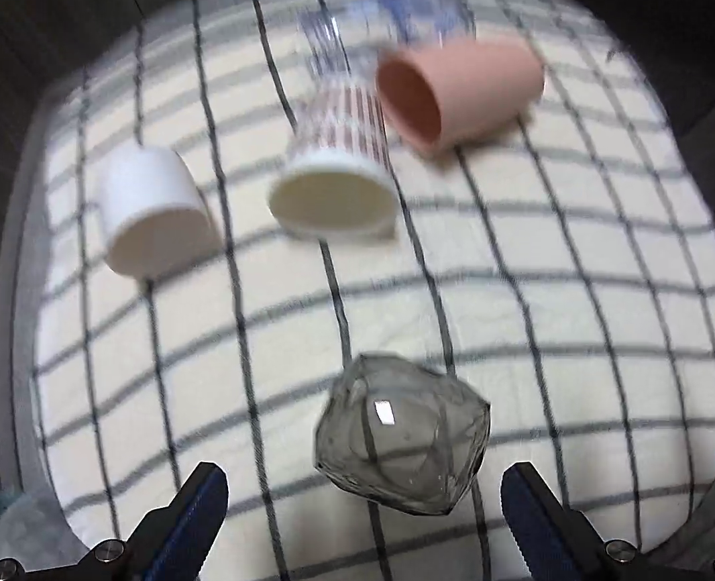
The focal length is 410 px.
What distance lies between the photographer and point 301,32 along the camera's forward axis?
261 millimetres

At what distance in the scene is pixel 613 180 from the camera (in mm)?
281

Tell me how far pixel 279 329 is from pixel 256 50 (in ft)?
0.85

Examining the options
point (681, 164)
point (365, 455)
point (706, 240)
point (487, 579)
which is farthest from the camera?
point (681, 164)

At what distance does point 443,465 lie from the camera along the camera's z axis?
0.14 m

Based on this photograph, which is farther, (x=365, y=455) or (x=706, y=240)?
(x=706, y=240)

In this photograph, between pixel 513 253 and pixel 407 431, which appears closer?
pixel 407 431

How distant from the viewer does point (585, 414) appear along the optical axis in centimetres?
23.0

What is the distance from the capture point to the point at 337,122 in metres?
0.22

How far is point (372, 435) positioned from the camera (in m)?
0.14

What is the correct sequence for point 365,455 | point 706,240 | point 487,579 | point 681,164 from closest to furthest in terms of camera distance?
1. point 365,455
2. point 487,579
3. point 706,240
4. point 681,164

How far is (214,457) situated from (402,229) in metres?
0.19

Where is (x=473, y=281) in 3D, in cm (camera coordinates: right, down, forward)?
(7.4, -0.7, 25.7)

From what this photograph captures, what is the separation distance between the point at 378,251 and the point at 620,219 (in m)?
0.19

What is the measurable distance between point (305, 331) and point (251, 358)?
37 mm

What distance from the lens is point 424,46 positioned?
23.1cm

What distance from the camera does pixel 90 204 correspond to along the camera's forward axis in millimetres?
281

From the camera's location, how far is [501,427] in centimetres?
22.9

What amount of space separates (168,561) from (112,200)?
0.21 metres

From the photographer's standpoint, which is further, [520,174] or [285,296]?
[520,174]

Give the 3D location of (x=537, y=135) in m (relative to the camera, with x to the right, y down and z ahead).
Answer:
(0.141, -0.129, 0.292)

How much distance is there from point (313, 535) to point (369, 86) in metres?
0.29

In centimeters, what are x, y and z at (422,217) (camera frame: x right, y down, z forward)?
(4.3, -5.0, 27.0)
